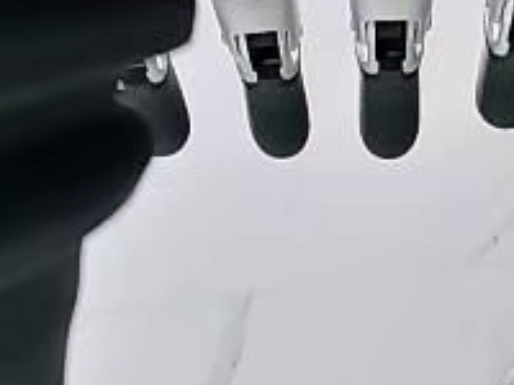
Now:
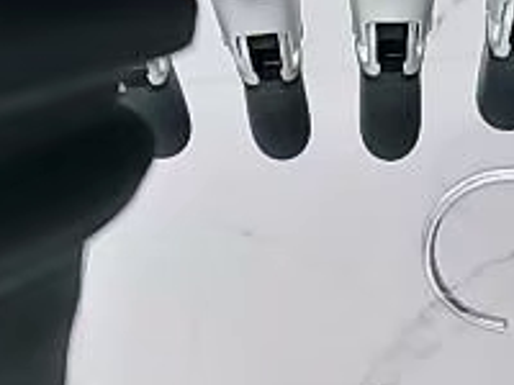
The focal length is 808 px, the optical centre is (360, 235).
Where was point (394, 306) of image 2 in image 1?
out of view
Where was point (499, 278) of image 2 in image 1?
out of view
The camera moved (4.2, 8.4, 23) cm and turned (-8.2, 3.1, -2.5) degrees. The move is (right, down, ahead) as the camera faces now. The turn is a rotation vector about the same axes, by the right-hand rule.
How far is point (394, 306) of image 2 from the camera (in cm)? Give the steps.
Same point in image 1: out of view, so can't triangulate
Depth by eye ≈ 127.8 cm
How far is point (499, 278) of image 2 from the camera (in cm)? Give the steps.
Same point in image 1: out of view, so can't triangulate
Depth by eye ≈ 122.5 cm
